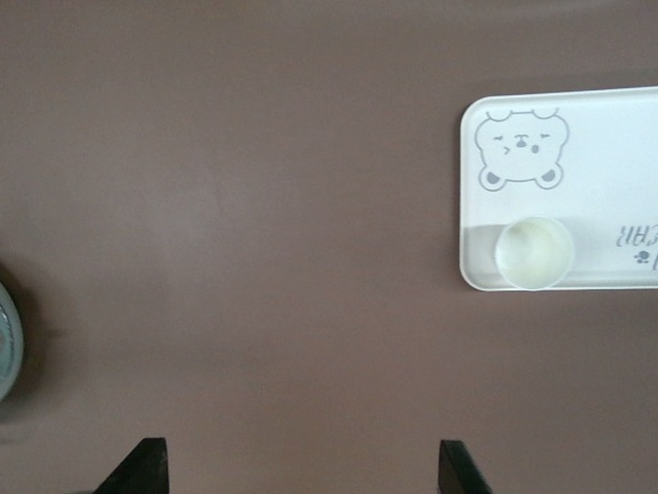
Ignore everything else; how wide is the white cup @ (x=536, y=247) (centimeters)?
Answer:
8.9 cm
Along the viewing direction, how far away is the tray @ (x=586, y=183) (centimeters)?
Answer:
52.4 cm
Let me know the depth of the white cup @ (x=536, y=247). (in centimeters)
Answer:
54.1 cm
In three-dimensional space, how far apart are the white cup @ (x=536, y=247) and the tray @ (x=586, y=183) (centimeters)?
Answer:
8.9 cm
